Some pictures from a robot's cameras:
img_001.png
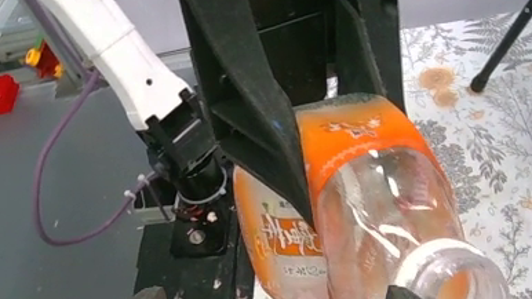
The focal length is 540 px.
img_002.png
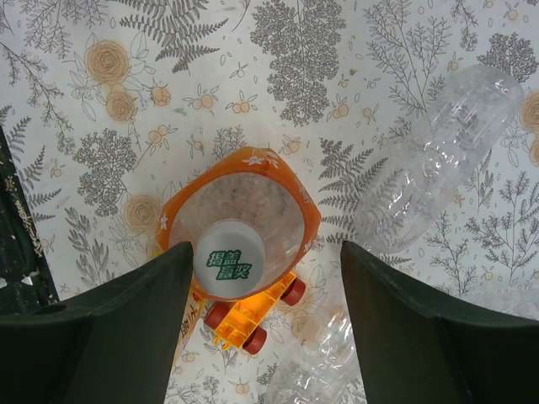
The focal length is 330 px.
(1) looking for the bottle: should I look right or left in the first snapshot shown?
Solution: Right.
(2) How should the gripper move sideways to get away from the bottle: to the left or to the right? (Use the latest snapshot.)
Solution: Left.
